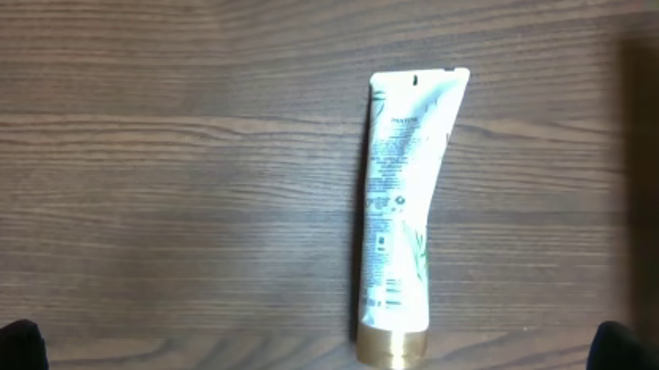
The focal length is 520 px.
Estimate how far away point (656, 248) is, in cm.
40.7
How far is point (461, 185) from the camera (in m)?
0.402
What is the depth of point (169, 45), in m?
0.399
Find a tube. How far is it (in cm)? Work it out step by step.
Position in the image: (416, 96)
Endpoints: (404, 368), (420, 70)
Size in the image = √((420 - 404)² + (368 - 70)²) = 298 px
Real size ≈ 20.9 cm
Depth = focal length · real size / size in the image = 520 · 20.9 / 298 = 36.5 cm
